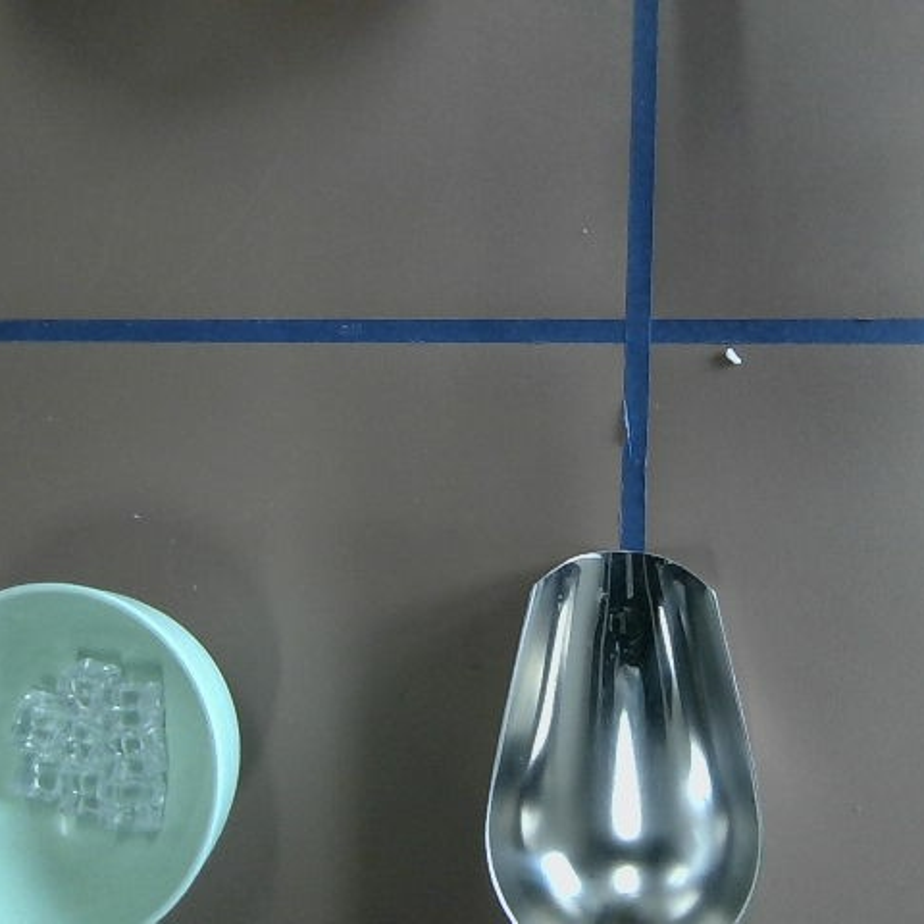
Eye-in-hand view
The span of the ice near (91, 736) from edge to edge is 6 centimeters.
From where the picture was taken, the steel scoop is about 33 centimeters away.
